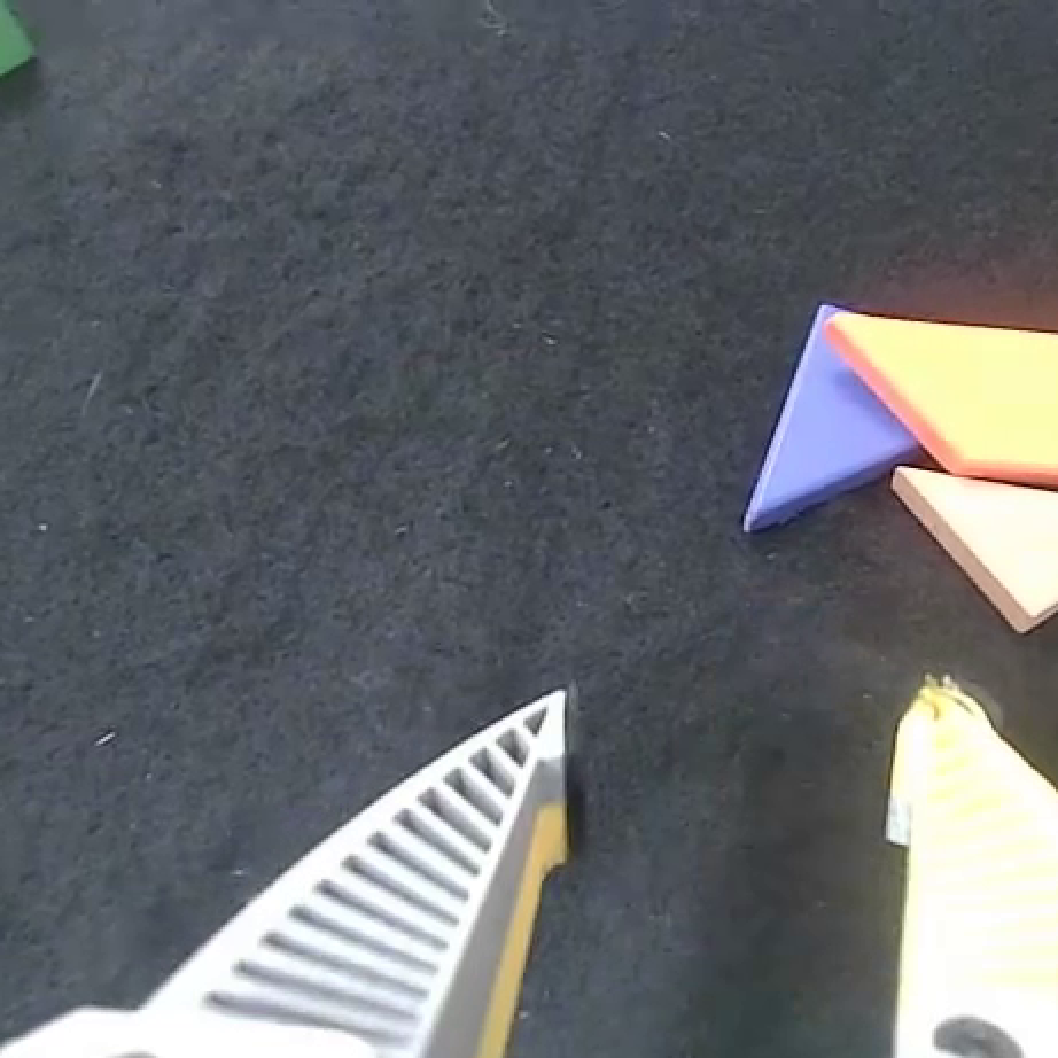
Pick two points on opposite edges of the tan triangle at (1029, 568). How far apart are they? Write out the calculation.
Real span ≈ 2.4 cm
Edges: (1020, 630), (1042, 492)
Span in pixels = √((1042 − 1020)² + (630 − 492)²) = 140 px
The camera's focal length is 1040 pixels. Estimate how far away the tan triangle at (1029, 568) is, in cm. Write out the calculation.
Distance from the camera = focal length × real span / span in pixels = 1040 × 2.4 / 140 = 17.8 cm
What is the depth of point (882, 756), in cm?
16.9
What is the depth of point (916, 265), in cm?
21.0
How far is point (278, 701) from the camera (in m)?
0.180
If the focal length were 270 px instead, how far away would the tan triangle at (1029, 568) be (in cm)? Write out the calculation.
Distance from the camera = focal length × real span / span in pixels = 270 × 2.4 / 140 = 4.6 cm
